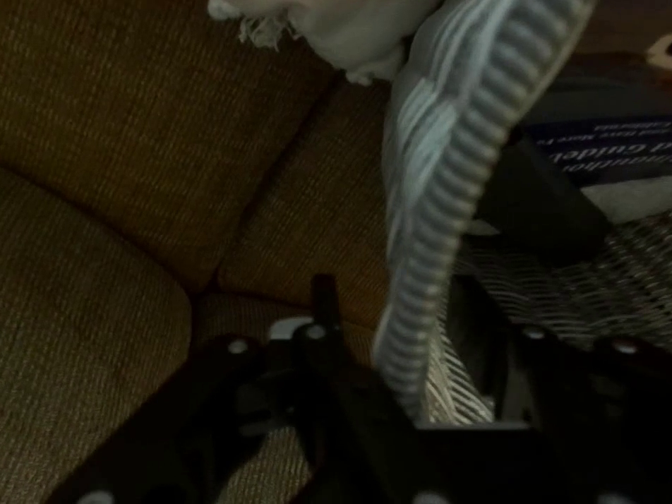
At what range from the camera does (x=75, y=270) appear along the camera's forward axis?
0.29m

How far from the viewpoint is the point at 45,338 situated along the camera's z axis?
250 millimetres

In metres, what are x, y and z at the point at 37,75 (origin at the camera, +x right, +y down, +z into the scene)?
(-0.179, -0.106, 0.299)

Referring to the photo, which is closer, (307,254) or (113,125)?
(113,125)

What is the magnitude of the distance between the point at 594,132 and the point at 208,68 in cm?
21.5

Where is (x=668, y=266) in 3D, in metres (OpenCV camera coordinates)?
(0.205, 0.009, 0.338)

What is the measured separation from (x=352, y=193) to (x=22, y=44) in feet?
0.76

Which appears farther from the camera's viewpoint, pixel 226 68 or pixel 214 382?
pixel 226 68

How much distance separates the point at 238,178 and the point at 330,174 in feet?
0.22

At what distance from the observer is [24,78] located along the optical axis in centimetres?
29.9

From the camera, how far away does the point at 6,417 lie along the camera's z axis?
8.50 inches

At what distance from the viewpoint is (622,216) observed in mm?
355

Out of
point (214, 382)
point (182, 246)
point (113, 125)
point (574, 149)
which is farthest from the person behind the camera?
point (182, 246)

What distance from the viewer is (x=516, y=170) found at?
0.827 feet

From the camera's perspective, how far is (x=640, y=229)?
36.5cm

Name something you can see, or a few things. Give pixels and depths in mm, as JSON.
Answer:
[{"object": "book", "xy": [639, 146], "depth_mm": 277}]

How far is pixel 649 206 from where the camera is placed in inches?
13.80

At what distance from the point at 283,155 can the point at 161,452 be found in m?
0.30
